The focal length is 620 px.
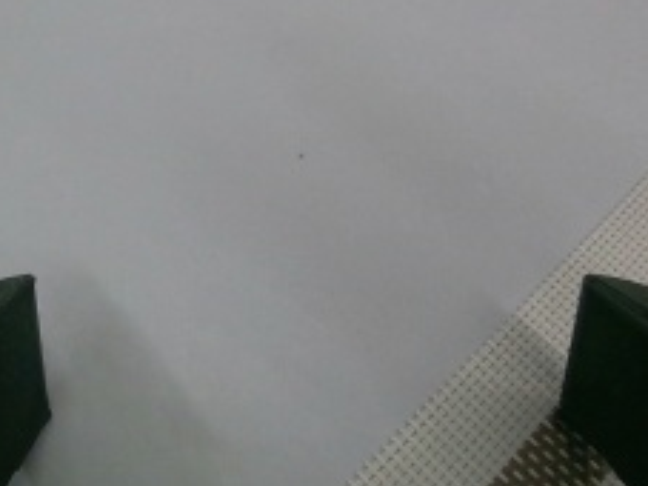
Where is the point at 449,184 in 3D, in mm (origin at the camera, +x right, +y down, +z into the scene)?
(24, -11, 125)

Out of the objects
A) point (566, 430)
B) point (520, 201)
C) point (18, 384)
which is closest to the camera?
point (18, 384)

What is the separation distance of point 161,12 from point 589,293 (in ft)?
0.353

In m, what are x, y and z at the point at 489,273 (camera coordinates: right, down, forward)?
(0.029, 0.006, 0.116)

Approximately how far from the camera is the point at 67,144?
11.9cm

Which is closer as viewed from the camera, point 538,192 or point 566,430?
point 566,430

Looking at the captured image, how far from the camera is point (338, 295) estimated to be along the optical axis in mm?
110

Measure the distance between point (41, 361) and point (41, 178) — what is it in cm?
4.1

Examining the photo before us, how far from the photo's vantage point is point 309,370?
103mm

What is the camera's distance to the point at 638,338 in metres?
0.078

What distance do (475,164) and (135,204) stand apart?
6.7cm

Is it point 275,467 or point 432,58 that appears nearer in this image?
point 275,467

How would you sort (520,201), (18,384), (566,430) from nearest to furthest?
(18,384) < (566,430) < (520,201)

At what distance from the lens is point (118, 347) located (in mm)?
100

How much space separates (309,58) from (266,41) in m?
0.011

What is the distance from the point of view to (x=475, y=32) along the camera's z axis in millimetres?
147

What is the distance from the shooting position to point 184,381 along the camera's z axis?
0.099 m

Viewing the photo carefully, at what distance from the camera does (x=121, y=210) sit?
114 mm

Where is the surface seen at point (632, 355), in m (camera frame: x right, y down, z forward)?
(0.037, 0.014, 0.079)

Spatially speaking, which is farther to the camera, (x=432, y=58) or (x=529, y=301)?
(x=432, y=58)

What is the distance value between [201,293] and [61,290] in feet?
0.081

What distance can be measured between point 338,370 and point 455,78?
0.071 m

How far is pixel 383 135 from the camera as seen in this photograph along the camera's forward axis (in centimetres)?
12.9
